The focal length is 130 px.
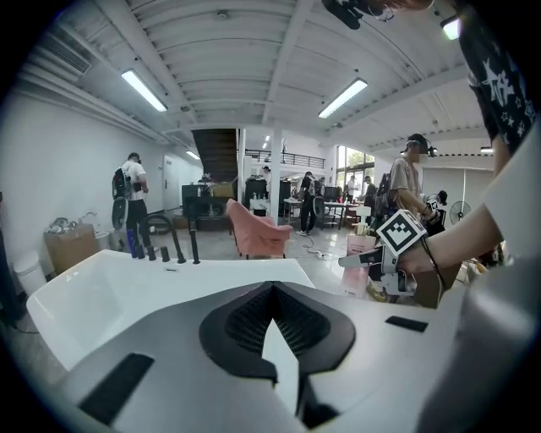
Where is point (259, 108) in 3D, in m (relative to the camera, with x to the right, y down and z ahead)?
(-0.253, -2.540, 2.449)

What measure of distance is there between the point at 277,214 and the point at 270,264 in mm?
2673

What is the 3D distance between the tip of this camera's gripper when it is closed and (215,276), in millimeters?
608

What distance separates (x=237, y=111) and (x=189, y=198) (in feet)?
7.84

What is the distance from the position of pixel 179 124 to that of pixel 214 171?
1.84 metres

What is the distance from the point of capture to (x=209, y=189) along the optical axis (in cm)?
301.0

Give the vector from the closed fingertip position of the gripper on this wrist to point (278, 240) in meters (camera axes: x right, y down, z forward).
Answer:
(0.091, 0.217, 1.347)

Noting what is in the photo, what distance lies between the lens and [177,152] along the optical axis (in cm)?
421.8

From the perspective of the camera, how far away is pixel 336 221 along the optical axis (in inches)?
156.73

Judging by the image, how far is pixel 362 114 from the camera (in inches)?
74.65

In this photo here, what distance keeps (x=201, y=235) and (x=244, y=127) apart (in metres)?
2.93

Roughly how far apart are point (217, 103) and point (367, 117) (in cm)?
323.0

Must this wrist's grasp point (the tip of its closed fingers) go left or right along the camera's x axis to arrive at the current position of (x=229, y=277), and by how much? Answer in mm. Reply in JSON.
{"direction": "left", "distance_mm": 211}

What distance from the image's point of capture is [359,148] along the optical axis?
3368mm

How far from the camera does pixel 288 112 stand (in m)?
2.55

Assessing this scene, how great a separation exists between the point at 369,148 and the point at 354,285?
202.43 inches

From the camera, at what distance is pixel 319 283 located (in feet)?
4.38

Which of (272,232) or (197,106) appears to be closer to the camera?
(272,232)

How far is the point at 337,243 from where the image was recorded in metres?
2.51

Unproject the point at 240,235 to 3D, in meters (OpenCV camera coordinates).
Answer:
(-0.335, 0.209, 1.423)

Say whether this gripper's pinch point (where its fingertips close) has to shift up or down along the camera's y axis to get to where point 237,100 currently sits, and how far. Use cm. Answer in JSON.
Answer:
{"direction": "up", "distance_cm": 226.2}

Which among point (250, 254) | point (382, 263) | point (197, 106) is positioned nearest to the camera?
point (382, 263)

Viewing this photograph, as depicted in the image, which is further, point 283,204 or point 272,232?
point 283,204

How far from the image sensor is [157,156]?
3.16m

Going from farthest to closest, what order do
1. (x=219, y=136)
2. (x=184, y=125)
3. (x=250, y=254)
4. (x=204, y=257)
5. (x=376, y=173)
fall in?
(x=376, y=173)
(x=219, y=136)
(x=184, y=125)
(x=204, y=257)
(x=250, y=254)

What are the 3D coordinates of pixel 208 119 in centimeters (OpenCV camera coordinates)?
(-155.9, -247.7, 258.6)

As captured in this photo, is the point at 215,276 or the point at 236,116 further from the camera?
the point at 236,116
